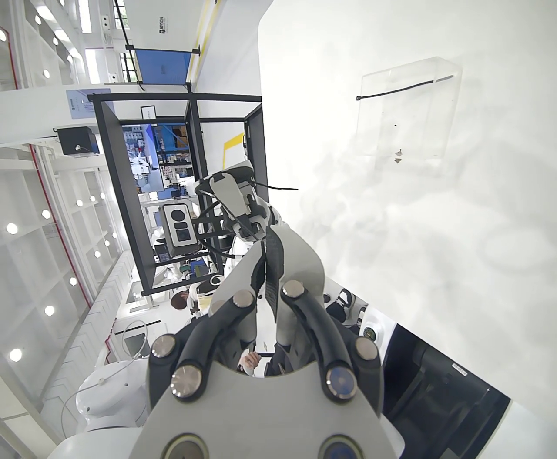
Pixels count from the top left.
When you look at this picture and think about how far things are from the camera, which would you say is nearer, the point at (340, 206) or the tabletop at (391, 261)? The tabletop at (391, 261)
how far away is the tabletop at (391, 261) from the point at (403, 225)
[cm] 6.0 centimeters
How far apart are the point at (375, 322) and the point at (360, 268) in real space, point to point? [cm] 31.7 centimeters
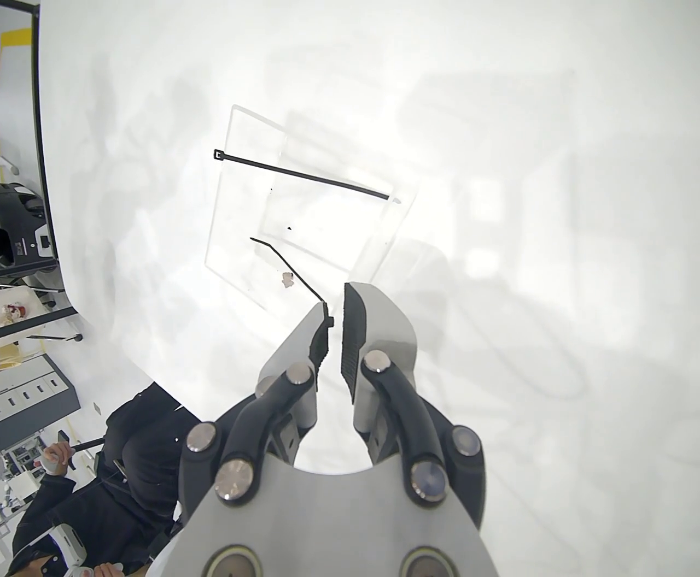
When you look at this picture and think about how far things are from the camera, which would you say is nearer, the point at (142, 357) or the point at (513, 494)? The point at (513, 494)
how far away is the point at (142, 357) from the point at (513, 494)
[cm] 41.3 centimeters
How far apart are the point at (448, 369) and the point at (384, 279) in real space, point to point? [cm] 6.7 centimeters
